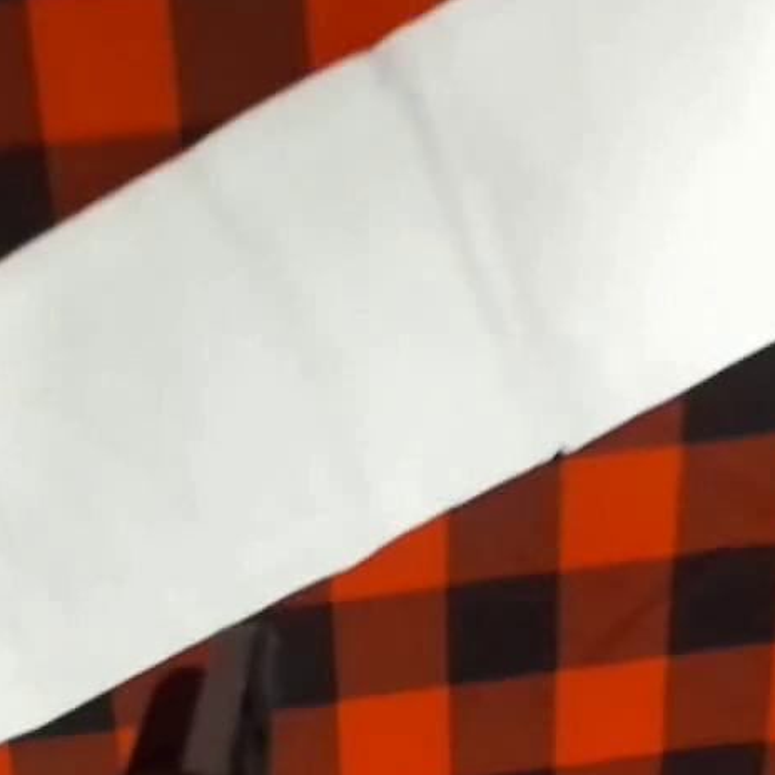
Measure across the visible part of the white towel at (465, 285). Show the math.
Real span ≈ 14.3 cm
Edge pixels: (348, 62), (554, 454)
Apparent span = √((554 − 348)² + (454 − 62)²) = 443 px
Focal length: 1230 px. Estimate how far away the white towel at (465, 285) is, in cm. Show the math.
Depth = focal length × real span ÷ apparent span = 1230 × 14.3 ÷ 443 = 39.7 cm
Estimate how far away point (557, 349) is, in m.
0.406
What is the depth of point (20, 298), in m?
0.392
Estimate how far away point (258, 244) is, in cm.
39.0
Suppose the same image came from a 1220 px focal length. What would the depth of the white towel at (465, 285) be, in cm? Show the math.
Depth = focal length × real span ÷ apparent span = 1220 × 14.3 ÷ 443 = 39.4 cm
